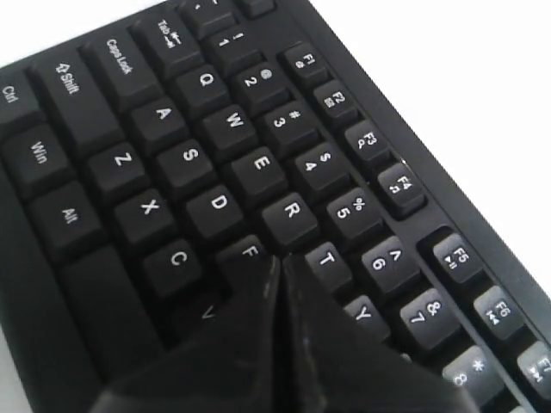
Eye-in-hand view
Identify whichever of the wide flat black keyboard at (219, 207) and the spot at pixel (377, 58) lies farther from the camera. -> The spot at pixel (377, 58) is more distant.
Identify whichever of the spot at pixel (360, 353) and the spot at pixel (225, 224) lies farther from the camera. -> The spot at pixel (225, 224) is more distant.
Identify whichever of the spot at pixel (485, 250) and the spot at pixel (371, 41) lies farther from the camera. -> The spot at pixel (371, 41) is more distant.
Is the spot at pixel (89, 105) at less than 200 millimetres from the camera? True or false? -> true
